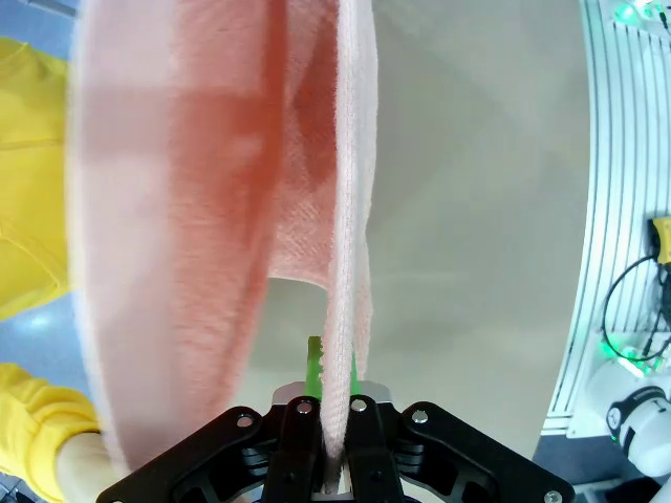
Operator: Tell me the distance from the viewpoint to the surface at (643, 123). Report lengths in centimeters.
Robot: 50.5 cm.
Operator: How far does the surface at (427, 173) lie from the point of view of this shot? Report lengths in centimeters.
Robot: 46.3 cm.
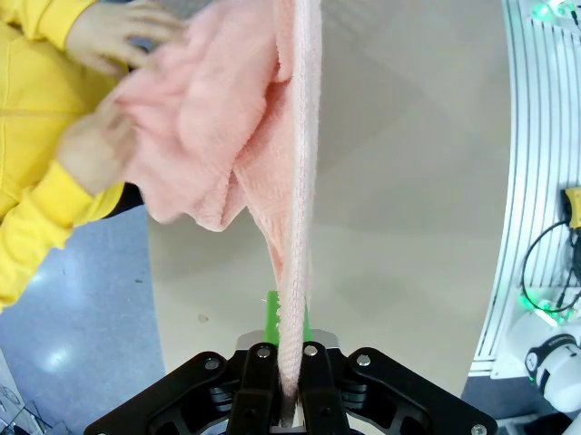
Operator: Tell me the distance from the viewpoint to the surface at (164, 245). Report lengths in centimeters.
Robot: 55.1 cm.
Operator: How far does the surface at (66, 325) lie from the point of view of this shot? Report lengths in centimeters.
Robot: 182.1 cm.
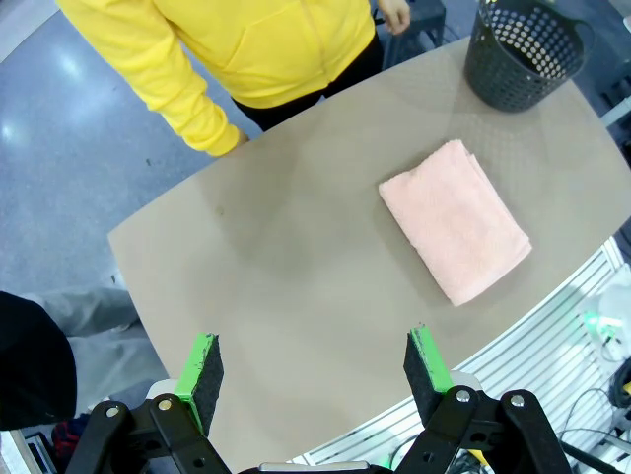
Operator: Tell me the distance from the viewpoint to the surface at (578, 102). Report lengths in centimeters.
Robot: 70.1 cm.
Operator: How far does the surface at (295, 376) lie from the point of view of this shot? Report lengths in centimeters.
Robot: 63.6 cm.
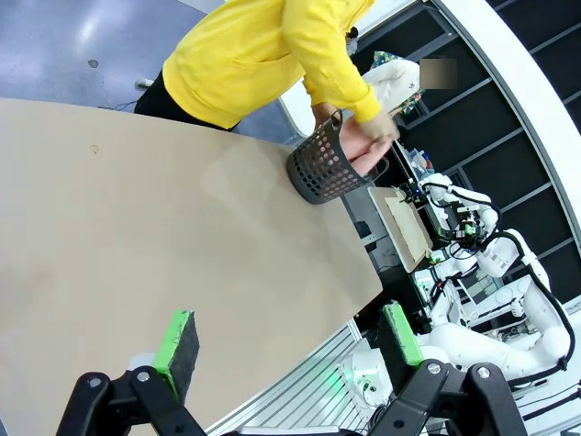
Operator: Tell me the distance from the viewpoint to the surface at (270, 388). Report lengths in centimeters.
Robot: 74.6 cm.
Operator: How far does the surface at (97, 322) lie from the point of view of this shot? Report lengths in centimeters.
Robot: 38.3 cm.
